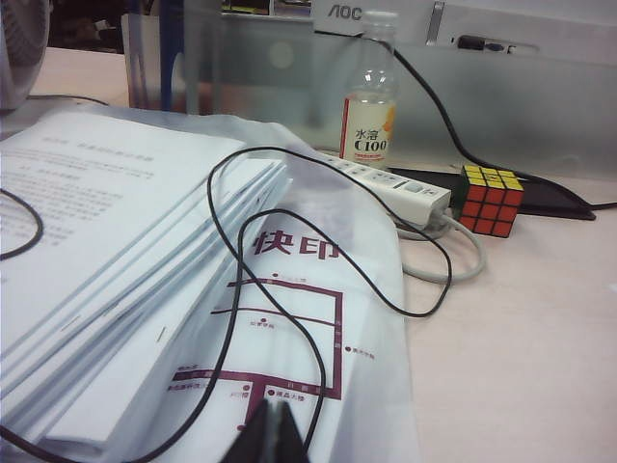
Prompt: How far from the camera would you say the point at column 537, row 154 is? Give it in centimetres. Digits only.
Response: 67.7

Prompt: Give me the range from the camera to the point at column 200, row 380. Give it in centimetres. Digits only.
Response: 25.1

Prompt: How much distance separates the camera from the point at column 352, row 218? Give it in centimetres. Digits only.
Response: 42.2

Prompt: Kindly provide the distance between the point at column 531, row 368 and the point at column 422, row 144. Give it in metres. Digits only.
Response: 0.417

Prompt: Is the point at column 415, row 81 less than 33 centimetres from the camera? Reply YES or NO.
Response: NO

